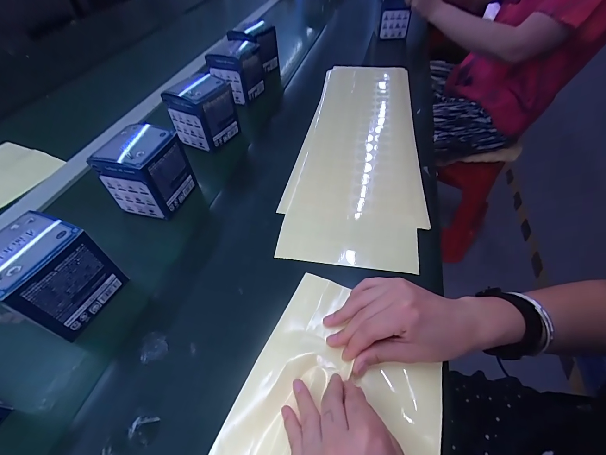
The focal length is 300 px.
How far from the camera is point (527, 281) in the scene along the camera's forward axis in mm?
1358

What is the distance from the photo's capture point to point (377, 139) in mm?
921

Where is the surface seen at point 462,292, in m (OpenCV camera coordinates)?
(0.779, 0.315, 1.450)

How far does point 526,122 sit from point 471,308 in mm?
853

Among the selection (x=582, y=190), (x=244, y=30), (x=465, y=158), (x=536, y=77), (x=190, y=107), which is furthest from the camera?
(x=582, y=190)

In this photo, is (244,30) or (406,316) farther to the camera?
(244,30)

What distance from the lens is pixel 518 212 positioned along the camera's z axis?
1.420 m

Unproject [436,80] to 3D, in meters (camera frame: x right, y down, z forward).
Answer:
(0.454, -0.497, 1.006)

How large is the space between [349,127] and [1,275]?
2.999ft

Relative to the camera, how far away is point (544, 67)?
2.473 ft

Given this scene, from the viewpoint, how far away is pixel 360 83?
0.784 metres

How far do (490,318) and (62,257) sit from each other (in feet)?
1.277

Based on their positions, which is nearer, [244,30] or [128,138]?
[128,138]

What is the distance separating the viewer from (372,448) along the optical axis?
169 millimetres

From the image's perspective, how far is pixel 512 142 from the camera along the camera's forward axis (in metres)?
0.899

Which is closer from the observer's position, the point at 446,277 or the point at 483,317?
the point at 483,317

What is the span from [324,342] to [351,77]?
678mm

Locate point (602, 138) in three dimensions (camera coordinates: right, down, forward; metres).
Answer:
(1.155, -0.343, 1.142)

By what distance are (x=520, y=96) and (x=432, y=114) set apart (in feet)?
0.822

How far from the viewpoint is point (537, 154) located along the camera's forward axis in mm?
1228

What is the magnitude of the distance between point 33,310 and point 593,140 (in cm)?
167.7

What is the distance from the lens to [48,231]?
28.0 centimetres

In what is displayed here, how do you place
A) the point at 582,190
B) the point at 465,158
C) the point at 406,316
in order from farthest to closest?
the point at 582,190 → the point at 465,158 → the point at 406,316
